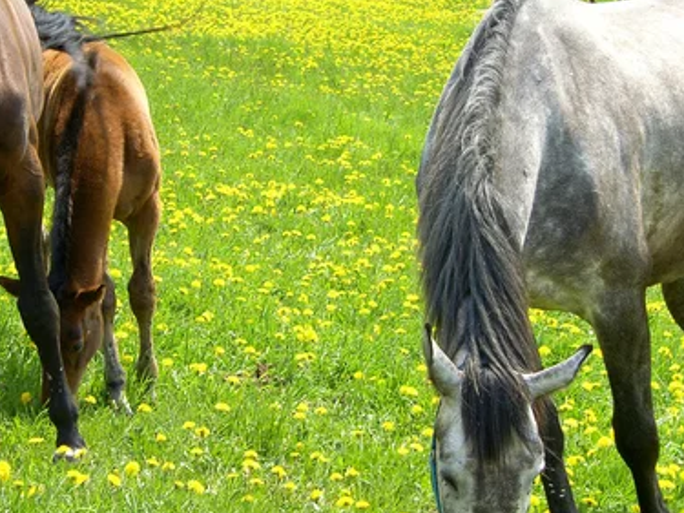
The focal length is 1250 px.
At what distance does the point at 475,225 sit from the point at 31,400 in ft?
8.96

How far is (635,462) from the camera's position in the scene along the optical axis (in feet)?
16.0

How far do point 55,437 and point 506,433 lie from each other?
2.53 meters

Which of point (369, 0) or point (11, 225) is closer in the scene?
point (11, 225)

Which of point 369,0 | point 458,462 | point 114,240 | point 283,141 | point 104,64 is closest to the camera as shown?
point 458,462

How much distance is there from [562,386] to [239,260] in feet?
15.6

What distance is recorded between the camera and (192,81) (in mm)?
14808

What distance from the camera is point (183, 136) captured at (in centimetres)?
1203

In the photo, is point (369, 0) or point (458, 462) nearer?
point (458, 462)

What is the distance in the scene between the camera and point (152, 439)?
5518 millimetres

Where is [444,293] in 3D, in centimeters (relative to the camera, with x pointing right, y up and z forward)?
(33, -12, 406)

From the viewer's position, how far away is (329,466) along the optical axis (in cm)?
553

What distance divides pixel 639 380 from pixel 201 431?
76.7 inches

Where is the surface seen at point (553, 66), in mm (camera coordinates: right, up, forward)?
(806, 723, 4780)

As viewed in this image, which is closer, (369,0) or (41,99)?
(41,99)

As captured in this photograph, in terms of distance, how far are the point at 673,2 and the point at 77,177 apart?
3.04m

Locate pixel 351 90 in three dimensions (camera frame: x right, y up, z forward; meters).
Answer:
(0.12, 2.13, 16.05)

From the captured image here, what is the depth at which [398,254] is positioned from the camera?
9025 millimetres

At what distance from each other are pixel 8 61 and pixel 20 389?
1618 millimetres

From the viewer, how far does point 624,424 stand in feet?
15.8

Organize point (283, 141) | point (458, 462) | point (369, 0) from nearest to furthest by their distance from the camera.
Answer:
point (458, 462)
point (283, 141)
point (369, 0)

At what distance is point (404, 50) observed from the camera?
2056 cm

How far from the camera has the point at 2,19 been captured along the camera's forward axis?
5.74 meters
